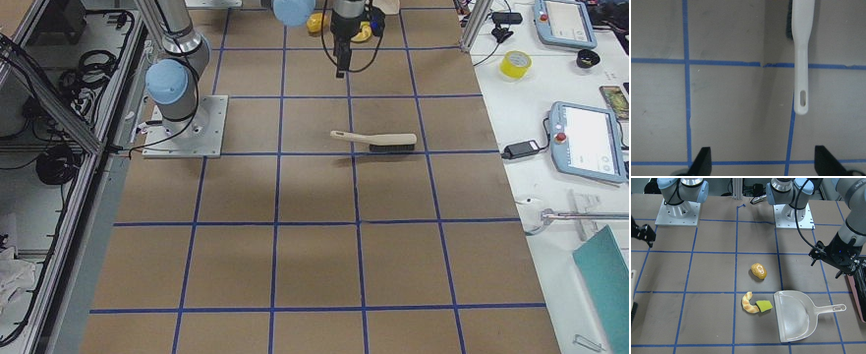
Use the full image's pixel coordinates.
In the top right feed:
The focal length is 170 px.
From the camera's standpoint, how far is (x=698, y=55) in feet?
1.138

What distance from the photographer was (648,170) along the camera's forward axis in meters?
0.403

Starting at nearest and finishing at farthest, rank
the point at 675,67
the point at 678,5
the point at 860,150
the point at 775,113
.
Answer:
the point at 678,5
the point at 675,67
the point at 775,113
the point at 860,150

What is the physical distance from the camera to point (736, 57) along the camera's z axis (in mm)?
353

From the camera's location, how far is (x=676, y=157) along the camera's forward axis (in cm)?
39.9

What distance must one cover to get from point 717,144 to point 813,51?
29.8 centimetres

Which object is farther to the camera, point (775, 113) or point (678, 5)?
point (775, 113)

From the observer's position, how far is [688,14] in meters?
0.327

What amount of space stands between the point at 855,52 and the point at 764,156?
31.6 cm

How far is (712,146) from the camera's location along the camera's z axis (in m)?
0.399

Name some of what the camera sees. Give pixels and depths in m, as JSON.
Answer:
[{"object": "brush", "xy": [803, 55], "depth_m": 0.297}]

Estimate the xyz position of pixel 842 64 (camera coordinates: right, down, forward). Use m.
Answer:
(0.204, -0.053, 0.373)

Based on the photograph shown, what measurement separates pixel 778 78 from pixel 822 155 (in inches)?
9.93

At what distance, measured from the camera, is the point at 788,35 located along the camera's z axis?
350 millimetres

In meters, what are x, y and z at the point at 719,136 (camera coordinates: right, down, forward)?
(-0.068, 0.110, 0.394)

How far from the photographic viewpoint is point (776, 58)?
359 mm

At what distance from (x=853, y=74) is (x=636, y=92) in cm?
46.9

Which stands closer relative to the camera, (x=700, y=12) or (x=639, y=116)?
(x=700, y=12)
